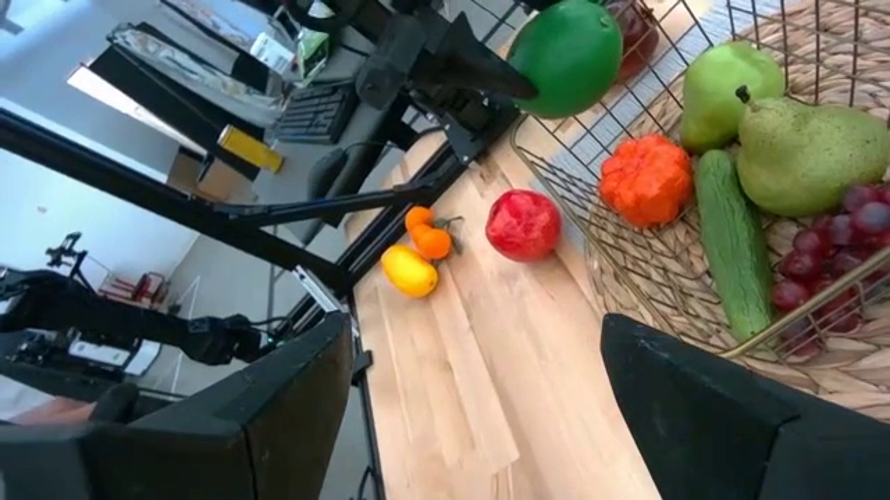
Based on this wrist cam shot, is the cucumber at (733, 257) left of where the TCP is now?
Nope

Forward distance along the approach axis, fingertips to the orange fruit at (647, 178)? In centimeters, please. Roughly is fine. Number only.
28

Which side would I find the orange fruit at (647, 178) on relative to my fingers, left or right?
right

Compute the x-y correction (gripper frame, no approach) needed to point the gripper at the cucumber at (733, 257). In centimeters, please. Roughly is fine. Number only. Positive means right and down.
(20, 6)

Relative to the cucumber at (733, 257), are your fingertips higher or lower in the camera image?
Lower

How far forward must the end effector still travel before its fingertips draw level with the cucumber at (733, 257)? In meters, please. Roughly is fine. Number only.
0.20

